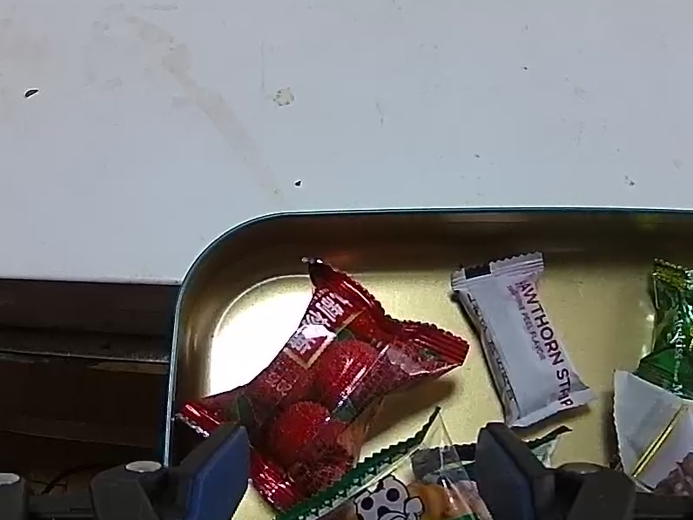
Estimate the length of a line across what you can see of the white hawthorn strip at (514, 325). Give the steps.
True span ≈ 6.2 cm
Opposite edges: (492, 262), (548, 417)
Span in the image = √((548 − 492)² + (417 − 262)²) = 165 px
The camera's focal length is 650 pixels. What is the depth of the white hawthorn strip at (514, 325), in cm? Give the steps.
Distance = focal length × true span ÷ span in the image = 650 × 6.2 ÷ 165 = 24.4 cm
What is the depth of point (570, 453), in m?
0.227
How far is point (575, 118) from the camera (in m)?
0.308
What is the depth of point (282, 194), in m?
0.277
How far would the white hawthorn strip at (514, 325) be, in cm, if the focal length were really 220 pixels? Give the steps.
Distance = focal length × true span ÷ span in the image = 220 × 6.2 ÷ 165 = 8.3 cm
